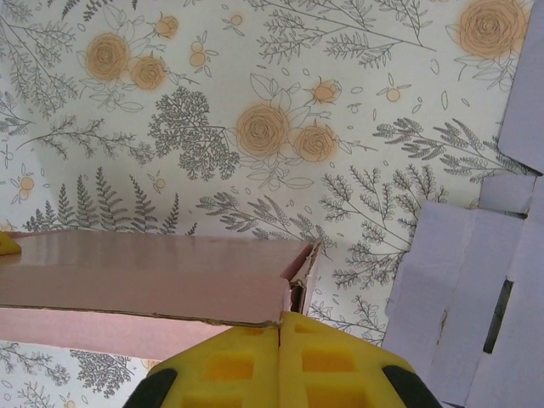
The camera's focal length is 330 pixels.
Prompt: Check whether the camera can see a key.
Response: No.

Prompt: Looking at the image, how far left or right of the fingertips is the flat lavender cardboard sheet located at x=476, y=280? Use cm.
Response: Approximately 12.9 cm to the right.

